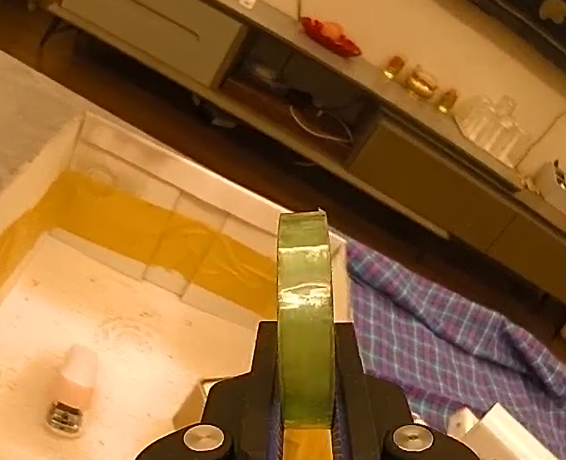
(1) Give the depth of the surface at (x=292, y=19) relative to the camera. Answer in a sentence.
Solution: In camera coordinates, the surface at (x=292, y=19) has a depth of 1.69 m.
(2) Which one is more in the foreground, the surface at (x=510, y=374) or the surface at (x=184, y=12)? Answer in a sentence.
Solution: Looking at the surface at (x=510, y=374) and the surface at (x=184, y=12), the camera sits closer to the surface at (x=510, y=374).
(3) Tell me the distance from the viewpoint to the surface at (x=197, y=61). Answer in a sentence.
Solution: From the lens, the surface at (x=197, y=61) is about 1.52 m away.
